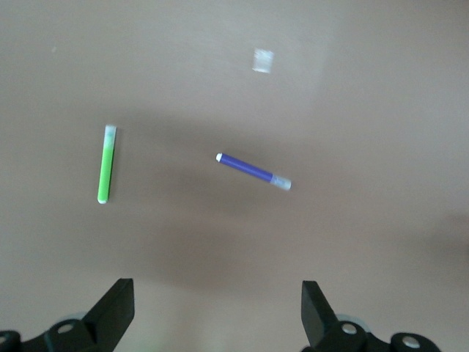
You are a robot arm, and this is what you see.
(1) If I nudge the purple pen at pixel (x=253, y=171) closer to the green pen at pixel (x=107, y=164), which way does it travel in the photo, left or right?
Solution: left
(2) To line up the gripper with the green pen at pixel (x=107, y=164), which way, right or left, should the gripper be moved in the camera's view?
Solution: left
